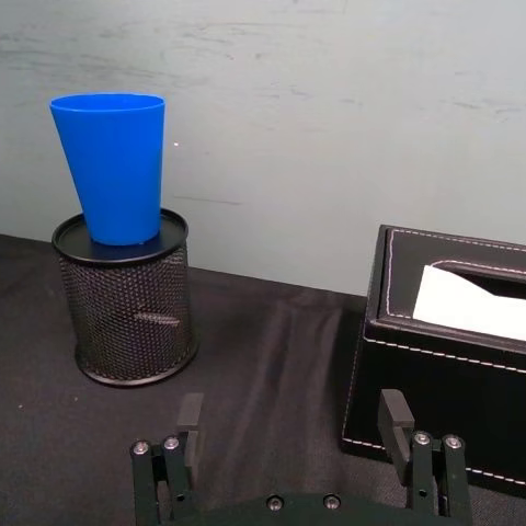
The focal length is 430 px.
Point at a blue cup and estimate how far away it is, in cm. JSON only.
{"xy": [112, 132], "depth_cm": 22.0}
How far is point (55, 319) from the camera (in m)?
0.348
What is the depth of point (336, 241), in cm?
71.4
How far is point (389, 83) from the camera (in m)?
0.585
